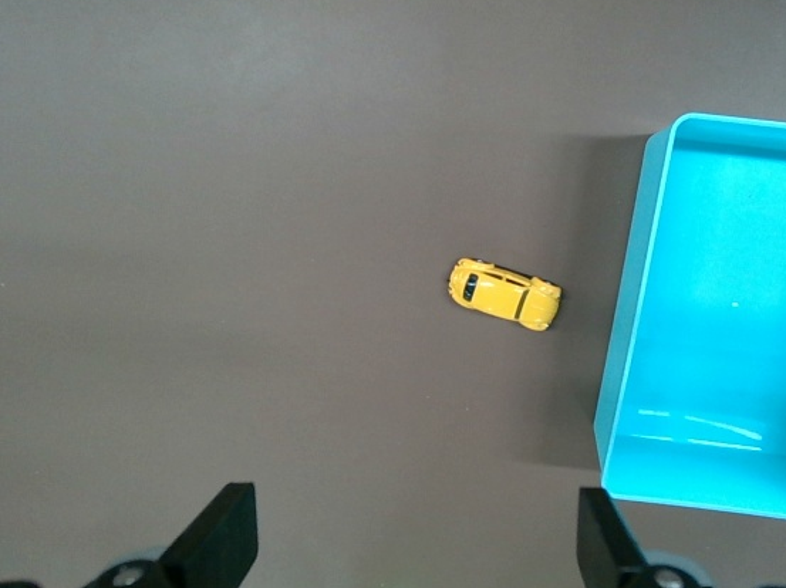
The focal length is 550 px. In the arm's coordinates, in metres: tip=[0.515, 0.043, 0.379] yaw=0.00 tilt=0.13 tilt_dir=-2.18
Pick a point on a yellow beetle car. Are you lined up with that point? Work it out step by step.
Yellow beetle car: pixel (481, 286)
Spot straight below the gripper: (470, 280)
Offset right in the picture ≈ 0.010 m
Offset up in the picture ≈ -0.005 m
Picture right, in the arm's axes = (cos(yaw), sin(yaw)) = (cos(0.00), sin(0.00)) = (1.000, 0.000)
Picture up, in the arm's axes = (-sin(yaw), cos(yaw)) = (0.000, 1.000)
Move = offset right × picture right + offset up × picture up = 0.010 × (1.000, 0.000) + (-0.005) × (0.000, 1.000) = (0.010, -0.005) m
New position = tip + move = (0.515, 0.043) + (0.010, -0.005) = (0.525, 0.038) m
Distance to move = √(0.010² + (-0.005)²) = 0.011 m
Lined up (within 0.02 m)? 0.011 < 0.02, so yes
